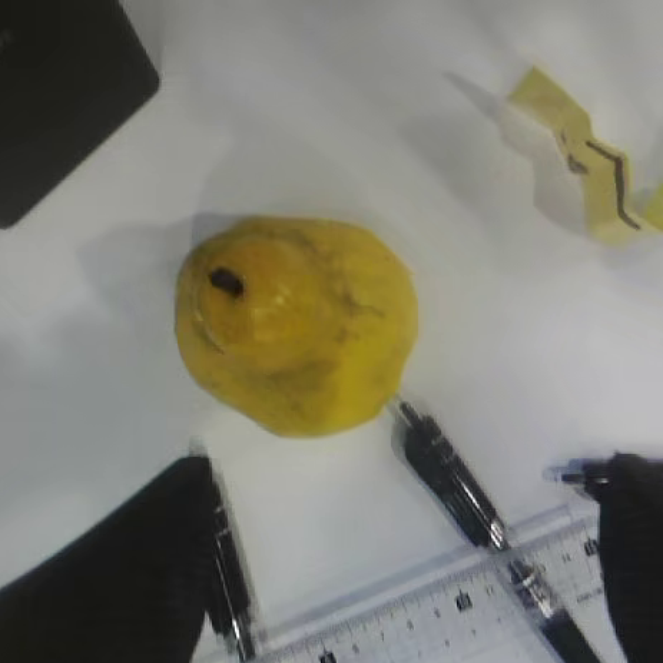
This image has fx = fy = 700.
You point straight at the ruler near 457,630 after moving 19 mm to the right and 121 mm down.
Counting only the direction the gripper points, the ruler near 457,630 is ahead of the jaw tips by 95 mm.
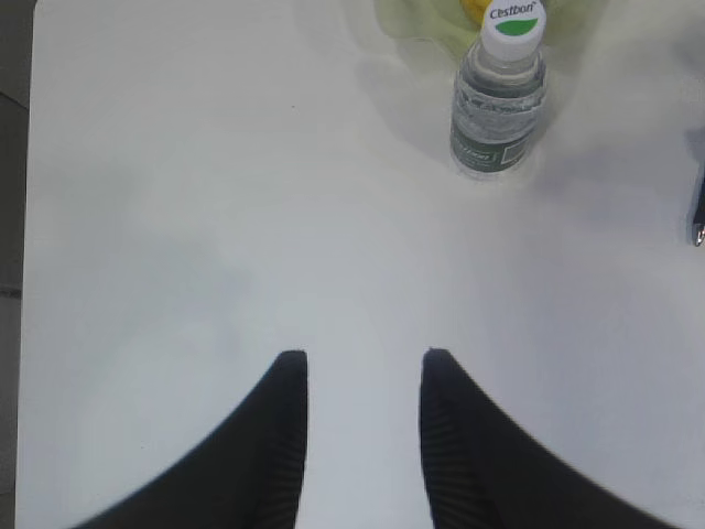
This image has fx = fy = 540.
You point straight at the bottle near 500,79 after moving 81 mm to the right and 50 mm up.
Counting only the direction the gripper points, the bottle near 500,79 is ahead of the jaw tips by 225 mm.
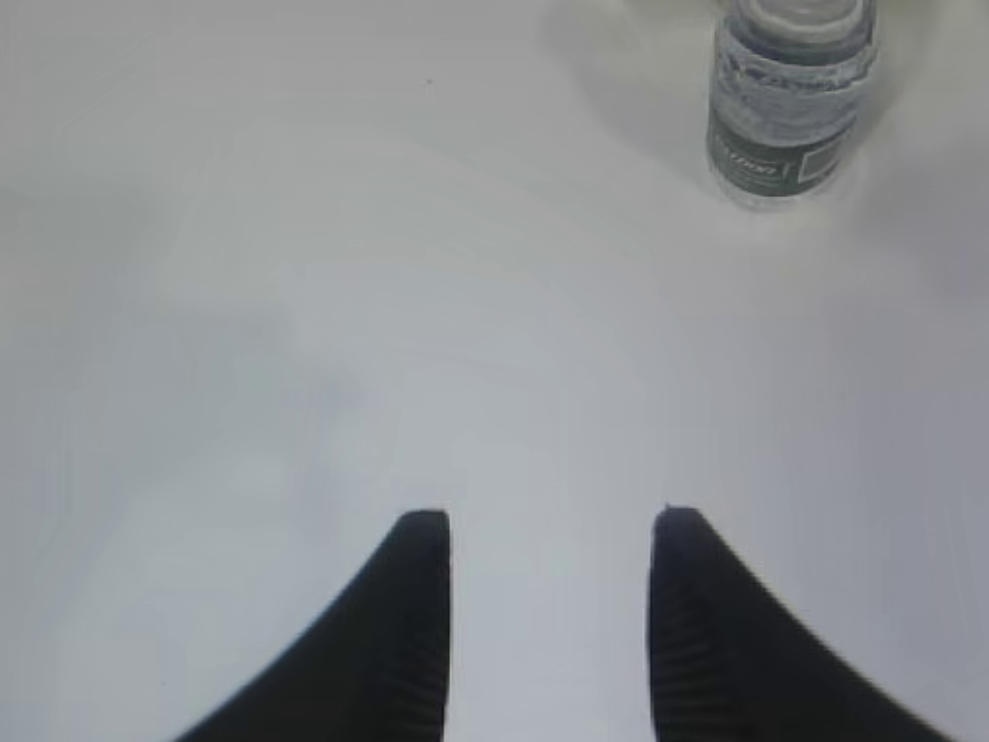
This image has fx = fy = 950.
You point straight at the bottle near 795,36 after moving 83 mm to the right and 49 mm up.
Counting only the direction the gripper points, the bottle near 795,36 is ahead of the jaw tips by 225 mm.
